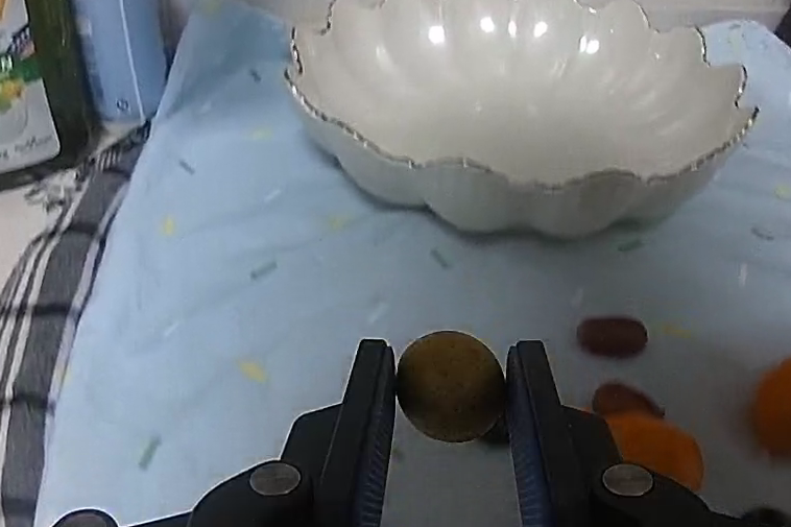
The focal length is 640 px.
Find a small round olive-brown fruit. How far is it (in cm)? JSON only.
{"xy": [450, 387], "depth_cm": 11.9}
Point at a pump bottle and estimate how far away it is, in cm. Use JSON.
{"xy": [119, 30], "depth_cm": 37.1}
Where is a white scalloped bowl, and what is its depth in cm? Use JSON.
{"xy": [542, 202], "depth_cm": 28.8}
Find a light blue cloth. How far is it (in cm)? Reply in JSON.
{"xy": [249, 239], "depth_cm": 32.9}
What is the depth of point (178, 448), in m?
0.224
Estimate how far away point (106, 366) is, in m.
0.251
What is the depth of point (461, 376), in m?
0.120
